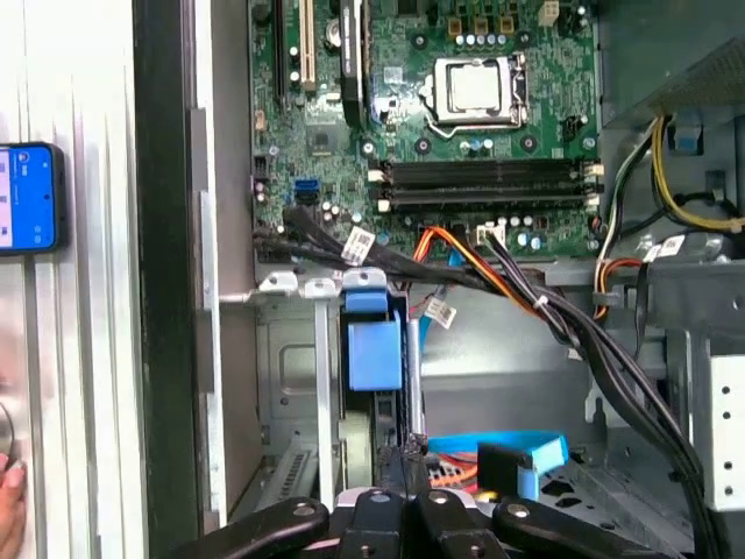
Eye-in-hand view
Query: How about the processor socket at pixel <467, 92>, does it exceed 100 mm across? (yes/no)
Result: no
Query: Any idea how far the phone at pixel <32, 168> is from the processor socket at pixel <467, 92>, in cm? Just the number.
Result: 31.3
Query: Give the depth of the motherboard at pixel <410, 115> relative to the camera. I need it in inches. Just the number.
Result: 12.8
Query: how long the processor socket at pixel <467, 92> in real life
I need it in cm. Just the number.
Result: 7.5
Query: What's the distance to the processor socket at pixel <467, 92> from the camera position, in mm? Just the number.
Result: 320
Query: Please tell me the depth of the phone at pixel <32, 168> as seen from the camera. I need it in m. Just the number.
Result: 0.325
